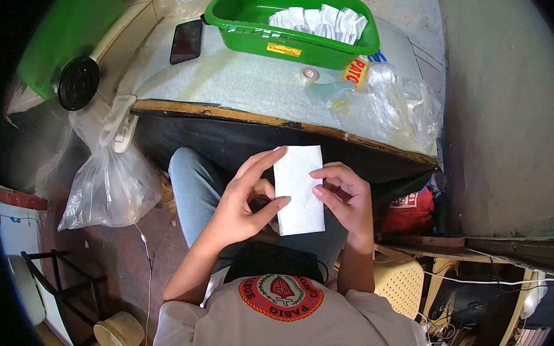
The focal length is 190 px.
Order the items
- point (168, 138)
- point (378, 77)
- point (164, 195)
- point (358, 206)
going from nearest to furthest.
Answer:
point (358, 206), point (378, 77), point (168, 138), point (164, 195)

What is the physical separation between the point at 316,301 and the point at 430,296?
0.769m

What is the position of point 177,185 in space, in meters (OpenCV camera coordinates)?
(-0.271, 0.033, 0.476)

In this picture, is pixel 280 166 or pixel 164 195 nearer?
pixel 280 166

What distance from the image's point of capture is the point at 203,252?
25.9cm

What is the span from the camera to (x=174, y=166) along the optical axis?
1.584ft

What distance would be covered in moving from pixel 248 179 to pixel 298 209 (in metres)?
0.088

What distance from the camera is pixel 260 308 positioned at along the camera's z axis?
22.7 cm

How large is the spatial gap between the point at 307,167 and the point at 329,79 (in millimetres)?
269

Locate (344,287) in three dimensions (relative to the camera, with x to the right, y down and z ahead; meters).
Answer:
(0.138, 0.244, 0.342)

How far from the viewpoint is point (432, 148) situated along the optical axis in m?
0.400

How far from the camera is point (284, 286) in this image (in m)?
0.294

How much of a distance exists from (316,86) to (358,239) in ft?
1.091

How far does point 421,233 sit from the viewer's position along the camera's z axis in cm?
94.4

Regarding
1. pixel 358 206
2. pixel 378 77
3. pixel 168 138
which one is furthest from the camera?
pixel 168 138

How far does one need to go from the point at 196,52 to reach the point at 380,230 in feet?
4.326

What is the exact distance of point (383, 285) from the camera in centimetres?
47.5

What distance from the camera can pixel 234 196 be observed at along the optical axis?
0.242 metres

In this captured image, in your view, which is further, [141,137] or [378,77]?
[141,137]

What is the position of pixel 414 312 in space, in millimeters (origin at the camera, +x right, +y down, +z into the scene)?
(516, 538, 457)

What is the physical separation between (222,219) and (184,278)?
14.7 cm

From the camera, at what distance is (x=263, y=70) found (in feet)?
1.312

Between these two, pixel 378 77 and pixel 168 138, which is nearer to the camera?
pixel 378 77
